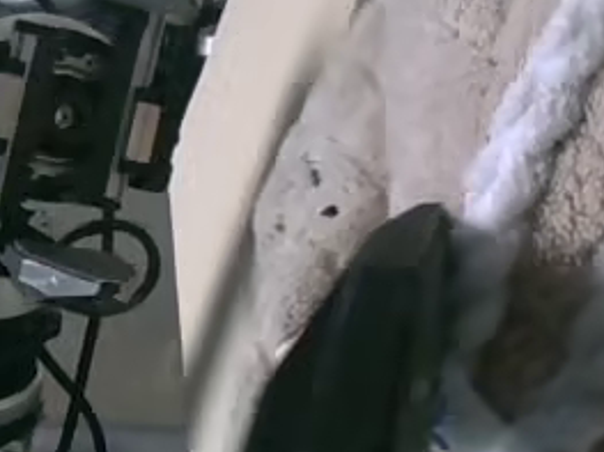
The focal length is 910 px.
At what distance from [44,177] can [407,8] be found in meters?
0.186

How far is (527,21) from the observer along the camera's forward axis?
0.349 feet

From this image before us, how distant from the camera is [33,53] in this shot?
0.941ft

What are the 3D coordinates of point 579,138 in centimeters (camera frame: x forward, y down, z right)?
(9.7, -0.9, 3.1)

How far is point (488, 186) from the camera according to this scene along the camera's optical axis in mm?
100

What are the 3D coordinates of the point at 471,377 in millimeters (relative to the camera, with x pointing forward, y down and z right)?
(99, 17, 19)

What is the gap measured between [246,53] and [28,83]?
203 mm

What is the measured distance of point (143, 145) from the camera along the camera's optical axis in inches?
12.08

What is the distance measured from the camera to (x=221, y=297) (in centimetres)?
37.9

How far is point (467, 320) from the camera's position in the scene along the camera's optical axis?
0.099 meters

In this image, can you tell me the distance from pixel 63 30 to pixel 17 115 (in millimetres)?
29

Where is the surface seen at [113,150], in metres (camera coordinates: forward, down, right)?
(0.301, -0.024, -0.059)

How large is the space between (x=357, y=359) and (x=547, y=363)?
0.075 ft

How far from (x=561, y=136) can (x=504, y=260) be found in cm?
1.5

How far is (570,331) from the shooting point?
0.300ft

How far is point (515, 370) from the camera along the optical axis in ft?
0.315

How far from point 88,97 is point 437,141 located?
0.198 metres

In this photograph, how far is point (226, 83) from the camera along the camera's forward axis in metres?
0.507
